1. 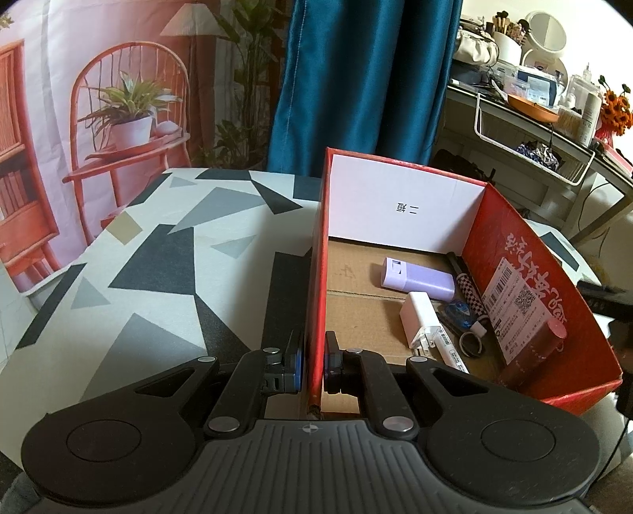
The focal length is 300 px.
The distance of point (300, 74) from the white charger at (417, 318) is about 451 mm.
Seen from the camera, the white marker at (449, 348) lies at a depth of 235 mm.
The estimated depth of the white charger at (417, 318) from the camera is 267 mm.
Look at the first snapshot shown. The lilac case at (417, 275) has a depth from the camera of 332 mm.
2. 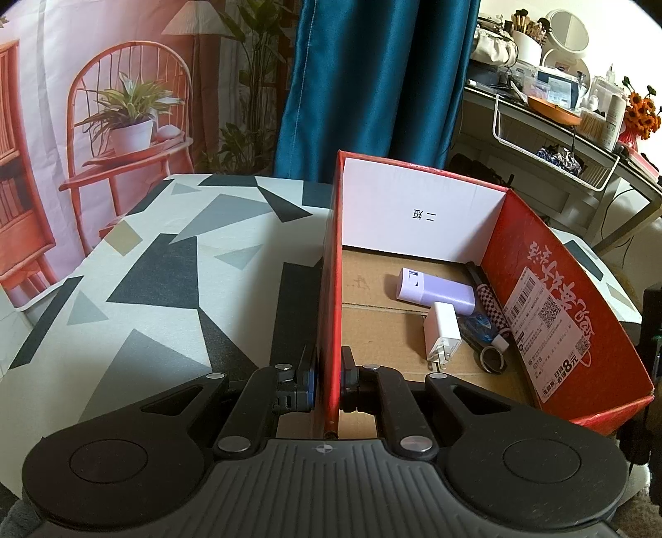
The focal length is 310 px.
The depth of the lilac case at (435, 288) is 325 mm.
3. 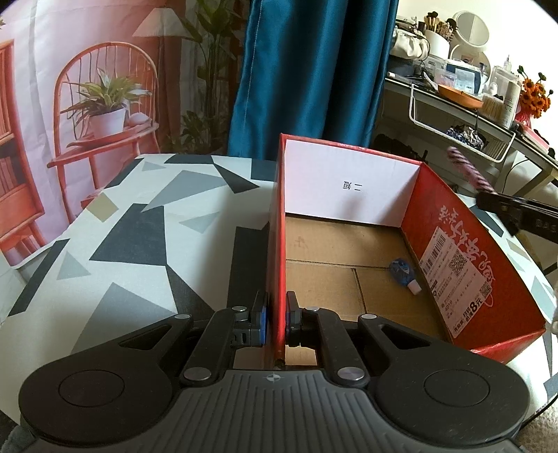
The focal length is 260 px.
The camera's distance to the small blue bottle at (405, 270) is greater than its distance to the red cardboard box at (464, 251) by 71 mm.
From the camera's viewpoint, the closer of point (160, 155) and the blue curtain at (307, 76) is the blue curtain at (307, 76).
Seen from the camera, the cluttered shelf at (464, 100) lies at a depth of 522 mm.
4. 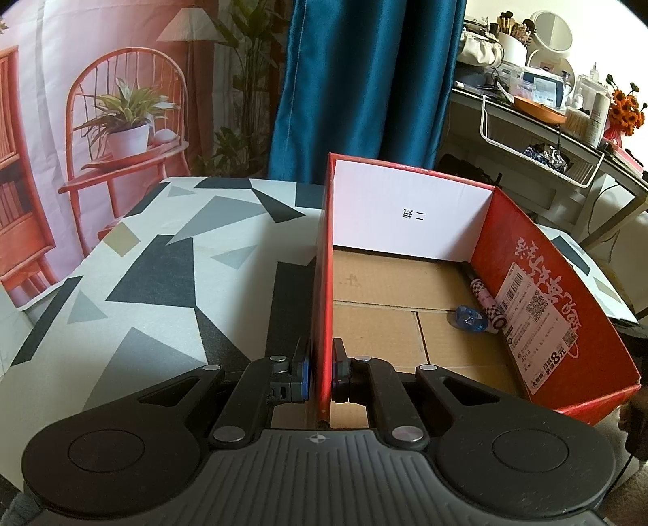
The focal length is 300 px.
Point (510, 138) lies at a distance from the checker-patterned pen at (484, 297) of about 631 mm.
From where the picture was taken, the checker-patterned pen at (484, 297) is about 328 mm away.
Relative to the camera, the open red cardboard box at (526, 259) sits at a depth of 275 mm.
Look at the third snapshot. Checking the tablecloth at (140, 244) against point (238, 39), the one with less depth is the tablecloth at (140, 244).
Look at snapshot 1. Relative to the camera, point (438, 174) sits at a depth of 343 mm.
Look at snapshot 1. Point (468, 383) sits 72 mm from the camera.
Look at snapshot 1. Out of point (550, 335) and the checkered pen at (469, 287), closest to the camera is point (550, 335).
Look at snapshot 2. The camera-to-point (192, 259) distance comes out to 354 mm.
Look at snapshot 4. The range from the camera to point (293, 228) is 444 mm.
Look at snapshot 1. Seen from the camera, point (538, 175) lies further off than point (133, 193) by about 138 mm.
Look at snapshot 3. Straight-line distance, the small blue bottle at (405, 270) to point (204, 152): 1089 mm.
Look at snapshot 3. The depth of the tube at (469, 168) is 220 mm.
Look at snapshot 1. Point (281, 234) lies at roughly 413 mm from the camera.
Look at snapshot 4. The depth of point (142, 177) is 815 mm.
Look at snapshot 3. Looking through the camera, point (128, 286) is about 263 mm away.
